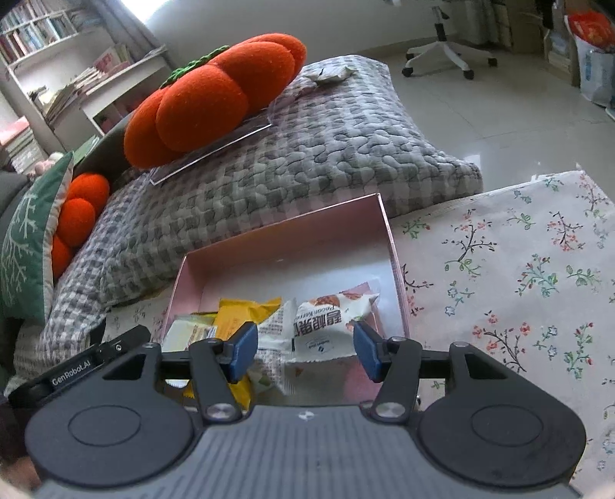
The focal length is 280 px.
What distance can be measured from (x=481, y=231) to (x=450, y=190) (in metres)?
0.062

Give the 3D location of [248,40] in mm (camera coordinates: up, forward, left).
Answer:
(382, 379, 97)

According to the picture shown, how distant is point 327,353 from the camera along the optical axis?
0.176 meters

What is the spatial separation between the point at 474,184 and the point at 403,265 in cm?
14.0

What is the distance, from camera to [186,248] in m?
0.360

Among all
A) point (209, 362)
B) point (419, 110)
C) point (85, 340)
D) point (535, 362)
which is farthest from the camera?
point (419, 110)

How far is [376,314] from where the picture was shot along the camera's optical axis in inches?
9.52

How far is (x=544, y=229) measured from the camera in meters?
0.220

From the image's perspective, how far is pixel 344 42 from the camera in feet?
4.998

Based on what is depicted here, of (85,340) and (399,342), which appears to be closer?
(399,342)

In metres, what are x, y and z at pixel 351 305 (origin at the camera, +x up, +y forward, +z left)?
(-0.030, 0.190, -0.032)

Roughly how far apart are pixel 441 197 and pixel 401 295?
0.497 feet

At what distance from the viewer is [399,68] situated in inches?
54.11

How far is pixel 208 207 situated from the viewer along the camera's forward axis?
0.350 m

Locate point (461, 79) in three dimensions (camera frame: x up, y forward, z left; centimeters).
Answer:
(92.4, 107.4, -79.7)

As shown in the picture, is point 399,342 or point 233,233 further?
point 233,233

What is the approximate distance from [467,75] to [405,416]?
1.601m

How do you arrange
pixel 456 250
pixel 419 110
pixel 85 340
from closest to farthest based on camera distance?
1. pixel 456 250
2. pixel 85 340
3. pixel 419 110

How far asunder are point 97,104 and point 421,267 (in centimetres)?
145.3

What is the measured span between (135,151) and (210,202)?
19.5 cm

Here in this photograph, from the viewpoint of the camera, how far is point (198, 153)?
0.408 metres

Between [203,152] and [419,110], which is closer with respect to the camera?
[203,152]

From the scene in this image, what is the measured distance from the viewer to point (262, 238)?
0.320 meters
